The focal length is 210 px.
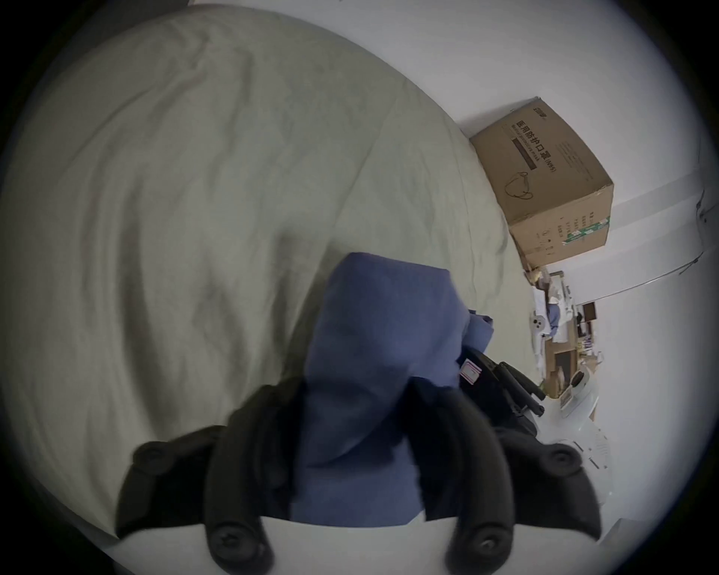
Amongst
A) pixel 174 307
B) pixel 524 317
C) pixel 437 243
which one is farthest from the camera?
pixel 524 317

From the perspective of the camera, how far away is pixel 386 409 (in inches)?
3.50

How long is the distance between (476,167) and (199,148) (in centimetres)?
79.7

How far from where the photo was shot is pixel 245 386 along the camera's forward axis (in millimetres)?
92

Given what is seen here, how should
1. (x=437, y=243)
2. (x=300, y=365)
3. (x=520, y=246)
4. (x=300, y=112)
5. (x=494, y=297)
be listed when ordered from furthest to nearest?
(x=520, y=246) > (x=494, y=297) > (x=437, y=243) > (x=300, y=112) > (x=300, y=365)

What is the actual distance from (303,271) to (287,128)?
5.40 inches

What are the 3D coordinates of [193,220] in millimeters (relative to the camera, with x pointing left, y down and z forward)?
(94, -38, 93)

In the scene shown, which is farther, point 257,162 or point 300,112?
point 300,112

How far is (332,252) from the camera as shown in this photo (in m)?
0.146

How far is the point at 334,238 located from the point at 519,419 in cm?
20.0

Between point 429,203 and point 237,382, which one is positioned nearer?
point 237,382

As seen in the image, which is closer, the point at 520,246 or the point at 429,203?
the point at 429,203

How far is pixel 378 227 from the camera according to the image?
0.598 feet

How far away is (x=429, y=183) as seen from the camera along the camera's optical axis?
0.278 m

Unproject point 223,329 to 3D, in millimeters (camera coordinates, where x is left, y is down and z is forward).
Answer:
(69, 21, 93)

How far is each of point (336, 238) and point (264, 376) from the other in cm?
10.3

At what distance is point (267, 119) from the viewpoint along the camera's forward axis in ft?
0.448

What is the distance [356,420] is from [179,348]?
0.091 metres

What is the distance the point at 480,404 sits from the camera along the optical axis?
0.154m

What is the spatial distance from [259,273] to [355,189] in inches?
4.54

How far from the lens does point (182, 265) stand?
85 millimetres

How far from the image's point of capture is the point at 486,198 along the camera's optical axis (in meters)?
0.522

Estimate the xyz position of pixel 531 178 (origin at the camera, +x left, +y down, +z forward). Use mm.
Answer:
(-671, -432, 577)
